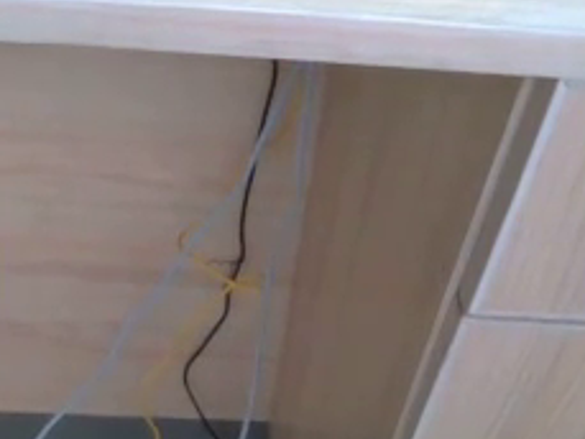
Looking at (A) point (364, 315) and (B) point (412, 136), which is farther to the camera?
(A) point (364, 315)

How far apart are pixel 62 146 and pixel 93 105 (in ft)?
0.211

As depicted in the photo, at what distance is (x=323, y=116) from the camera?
838 millimetres

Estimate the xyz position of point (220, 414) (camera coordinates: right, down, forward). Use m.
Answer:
(-0.111, 0.288, 1.203)

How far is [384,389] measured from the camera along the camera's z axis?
52.6cm

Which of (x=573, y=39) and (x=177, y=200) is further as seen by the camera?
(x=177, y=200)

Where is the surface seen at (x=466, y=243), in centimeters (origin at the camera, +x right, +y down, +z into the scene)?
(8.0, 1.3, 40.3)

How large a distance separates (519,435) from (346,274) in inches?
9.13

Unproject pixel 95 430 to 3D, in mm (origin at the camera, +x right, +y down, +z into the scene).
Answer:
(-290, 306, 1174)

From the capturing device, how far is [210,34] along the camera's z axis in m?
0.324

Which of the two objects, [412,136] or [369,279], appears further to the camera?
[369,279]

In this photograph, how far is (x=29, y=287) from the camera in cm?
103.0

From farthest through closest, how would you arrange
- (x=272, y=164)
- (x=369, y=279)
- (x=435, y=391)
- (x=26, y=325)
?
1. (x=26, y=325)
2. (x=272, y=164)
3. (x=369, y=279)
4. (x=435, y=391)

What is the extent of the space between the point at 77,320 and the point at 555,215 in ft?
2.635

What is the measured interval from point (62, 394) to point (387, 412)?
2.557 feet

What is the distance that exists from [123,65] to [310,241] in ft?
0.846

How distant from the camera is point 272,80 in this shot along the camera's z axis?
33.10 inches

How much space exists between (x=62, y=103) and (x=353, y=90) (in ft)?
1.095

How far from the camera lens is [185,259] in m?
1.001

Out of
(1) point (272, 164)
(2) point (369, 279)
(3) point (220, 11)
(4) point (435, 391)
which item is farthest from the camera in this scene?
(1) point (272, 164)

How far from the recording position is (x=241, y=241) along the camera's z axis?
98.3 cm

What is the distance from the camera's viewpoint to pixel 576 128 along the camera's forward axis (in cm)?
35.5

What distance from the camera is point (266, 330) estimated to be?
109.4 centimetres
